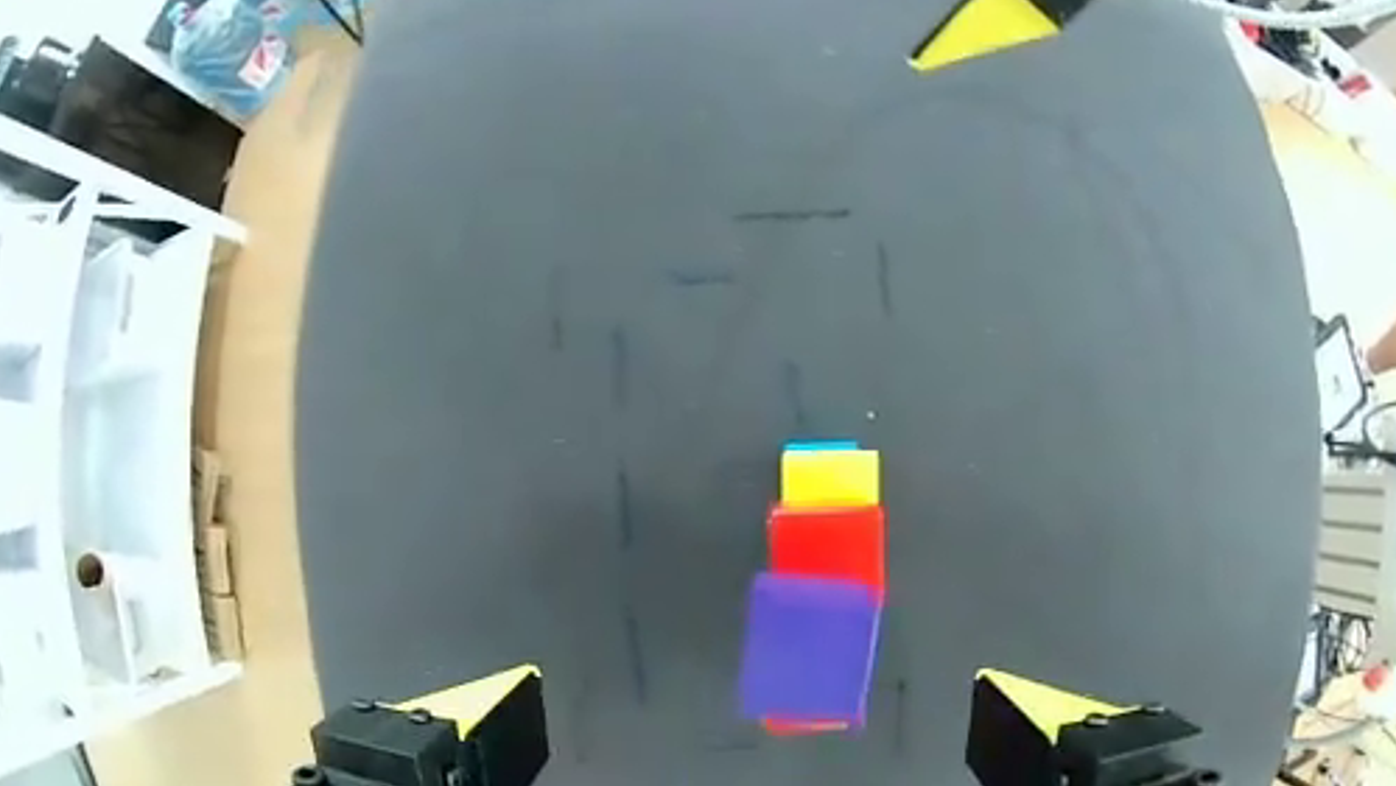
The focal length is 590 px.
Does the purple cube stretch wider than 5 centimetres? No
What's the distance to the purple cube from the camera position? Approximately 15.8 centimetres
